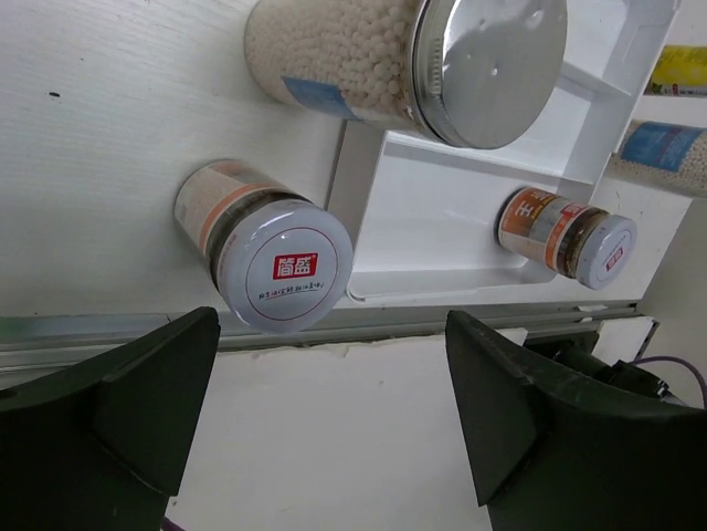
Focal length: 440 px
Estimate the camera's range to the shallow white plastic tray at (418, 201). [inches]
13.1
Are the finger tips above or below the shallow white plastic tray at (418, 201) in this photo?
below
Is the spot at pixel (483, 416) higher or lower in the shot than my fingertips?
lower
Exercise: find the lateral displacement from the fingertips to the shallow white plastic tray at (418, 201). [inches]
right by 2.4
